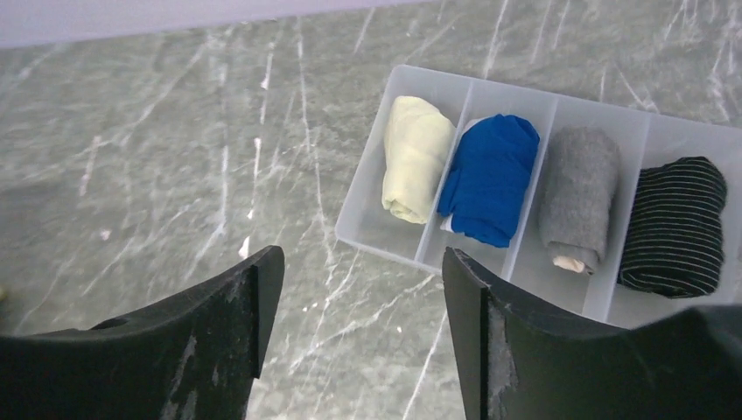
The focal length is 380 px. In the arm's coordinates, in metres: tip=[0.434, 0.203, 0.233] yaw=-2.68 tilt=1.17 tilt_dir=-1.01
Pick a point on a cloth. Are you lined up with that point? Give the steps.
Cloth: pixel (418, 136)
Going straight down, the gripper lands at: (424, 294)
Gap right in the image ≈ 0.006 m
Gap up in the image ≈ 0.131 m
Image right, in the arm's axes = (cos(yaw), sin(yaw)) = (cos(-2.68), sin(-2.68)) = (-0.895, -0.445)
Image up, in the arm's axes = (-sin(yaw), cos(yaw)) = (0.445, -0.895)
Move = gap right × image right + gap up × image up = 0.006 × (-0.895, -0.445) + 0.131 × (0.445, -0.895) = (0.053, -0.120) m
New position = tip + move = (0.434, 0.203) + (0.053, -0.120) = (0.487, 0.083) m
Length of the move = √(0.053² + (-0.120)²) = 0.131 m
Lined up (within 0.02 m)? 0.131 ≥ 0.02, so no
